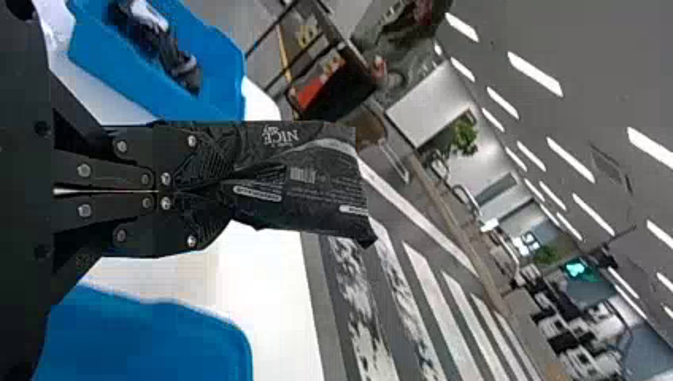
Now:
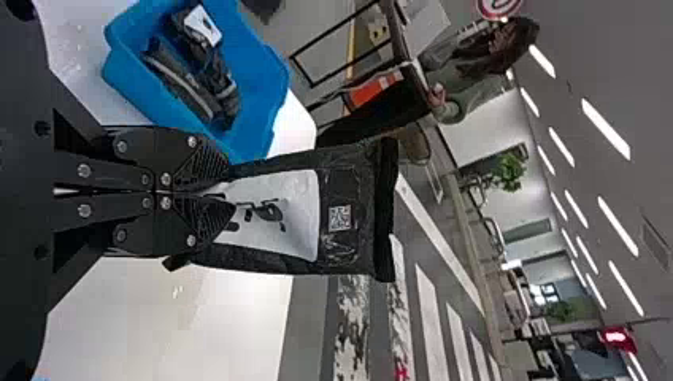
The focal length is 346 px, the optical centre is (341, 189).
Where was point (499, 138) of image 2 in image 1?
[445, 112]
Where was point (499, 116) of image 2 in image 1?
[439, 91]
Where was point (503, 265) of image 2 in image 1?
[483, 227]
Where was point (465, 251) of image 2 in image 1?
[445, 222]
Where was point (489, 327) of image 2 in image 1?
[486, 285]
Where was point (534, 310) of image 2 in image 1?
[521, 260]
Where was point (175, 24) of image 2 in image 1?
[124, 12]
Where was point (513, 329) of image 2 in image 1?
[508, 282]
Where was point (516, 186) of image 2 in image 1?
[473, 149]
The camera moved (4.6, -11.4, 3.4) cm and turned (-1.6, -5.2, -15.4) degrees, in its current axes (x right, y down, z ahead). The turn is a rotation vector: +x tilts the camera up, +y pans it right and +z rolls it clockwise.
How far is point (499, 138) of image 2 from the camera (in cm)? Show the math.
Same point in image 1: (445, 112)
Lens distortion: small
With the camera's turn undone = (445, 112) rotated by (1.6, 5.2, 15.4) degrees = (500, 135)
Disparity in y = 135 - 138 = -3 px, too small to triangulate
Depth ≈ 691.8 cm
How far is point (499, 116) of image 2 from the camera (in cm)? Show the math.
Same point in image 1: (439, 91)
Lens distortion: small
With the camera's turn undone = (439, 91) rotated by (1.6, 5.2, 15.4) degrees = (500, 112)
Disparity in y = 112 - 116 = -4 px, too small to triangulate
Depth ≈ 687.1 cm
